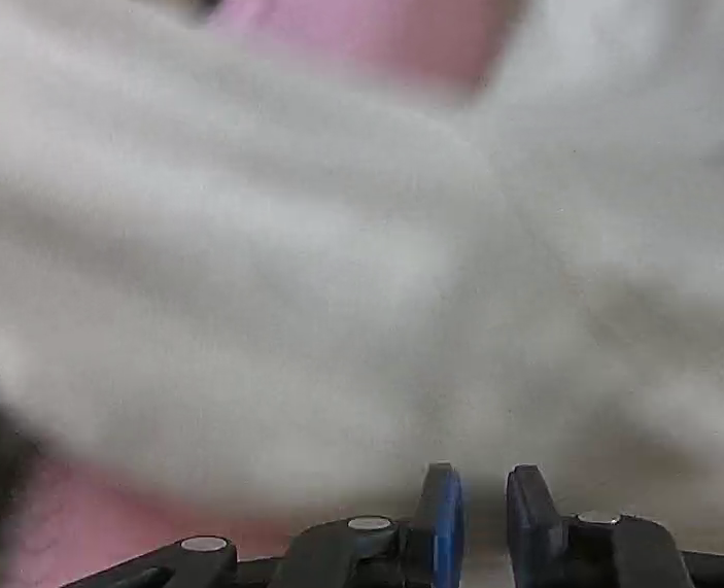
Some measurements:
Query: Q: distance between point (x=422, y=34) and point (x=679, y=222), in mm? Format: JSON
Result: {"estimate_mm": 132}
Query: When you look at this picture and think about how far things are from the camera, which would you say is nearer, point (x=662, y=4) or point (x=498, y=381)? Format: JSON
Result: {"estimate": "point (x=498, y=381)"}
Query: What's the depth of point (x=424, y=50) in this frame, in mm? Format: JSON
Result: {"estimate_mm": 284}
